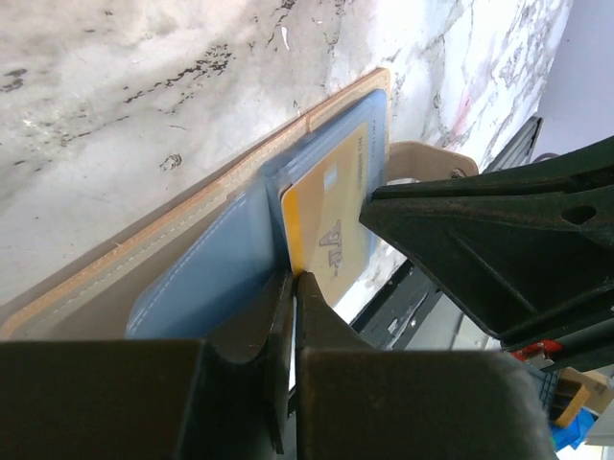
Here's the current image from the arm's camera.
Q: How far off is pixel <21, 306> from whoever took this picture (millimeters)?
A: 77mm
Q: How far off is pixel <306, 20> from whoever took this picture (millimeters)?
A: 115mm
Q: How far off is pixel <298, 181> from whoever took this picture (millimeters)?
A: 124mm
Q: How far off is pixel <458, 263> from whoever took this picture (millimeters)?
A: 162mm
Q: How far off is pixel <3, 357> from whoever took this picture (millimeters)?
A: 33mm
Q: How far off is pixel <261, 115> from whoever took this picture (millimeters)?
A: 114mm
